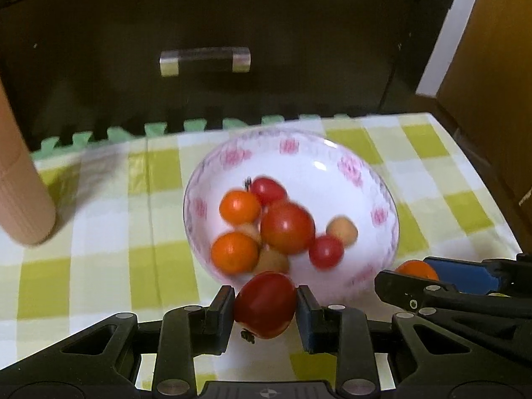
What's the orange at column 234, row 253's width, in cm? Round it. 3
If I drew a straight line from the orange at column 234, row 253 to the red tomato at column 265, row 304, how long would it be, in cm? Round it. 8
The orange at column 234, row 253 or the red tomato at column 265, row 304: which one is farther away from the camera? orange
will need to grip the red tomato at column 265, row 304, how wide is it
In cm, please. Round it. 3
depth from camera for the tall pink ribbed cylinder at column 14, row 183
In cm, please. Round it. 18
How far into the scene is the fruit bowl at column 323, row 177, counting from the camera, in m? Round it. 0.31
